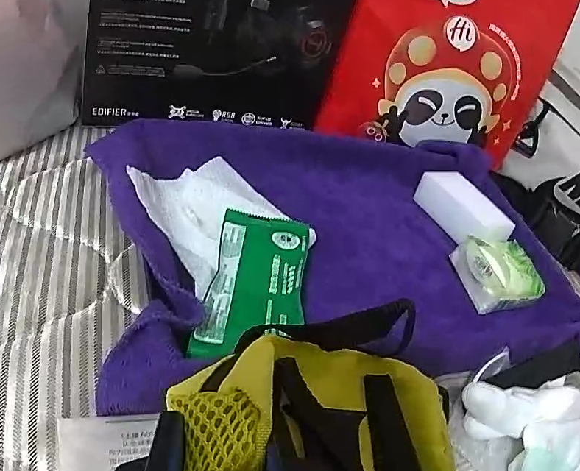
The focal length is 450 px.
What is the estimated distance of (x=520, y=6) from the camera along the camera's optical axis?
0.356 metres

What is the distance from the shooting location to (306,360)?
13.4 centimetres

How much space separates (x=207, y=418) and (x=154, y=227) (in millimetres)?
142

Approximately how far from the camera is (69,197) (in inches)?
11.02

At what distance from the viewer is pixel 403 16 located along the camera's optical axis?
0.350 metres

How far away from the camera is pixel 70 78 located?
1.048 feet

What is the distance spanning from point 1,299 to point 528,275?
1.177 feet

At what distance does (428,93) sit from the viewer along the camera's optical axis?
39.7cm

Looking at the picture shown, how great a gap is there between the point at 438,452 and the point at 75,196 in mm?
265

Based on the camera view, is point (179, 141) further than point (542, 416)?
Yes

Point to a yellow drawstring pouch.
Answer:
(346, 432)

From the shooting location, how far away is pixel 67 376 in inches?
7.29

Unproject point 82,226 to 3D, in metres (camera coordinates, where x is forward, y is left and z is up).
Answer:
(0.263, 0.129, 0.009)

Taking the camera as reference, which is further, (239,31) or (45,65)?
(239,31)

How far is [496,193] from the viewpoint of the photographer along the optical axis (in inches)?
15.84

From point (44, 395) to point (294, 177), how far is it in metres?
0.244

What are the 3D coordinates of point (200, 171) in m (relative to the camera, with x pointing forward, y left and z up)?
(0.300, 0.059, 0.044)

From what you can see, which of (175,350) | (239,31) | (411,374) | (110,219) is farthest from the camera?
(239,31)
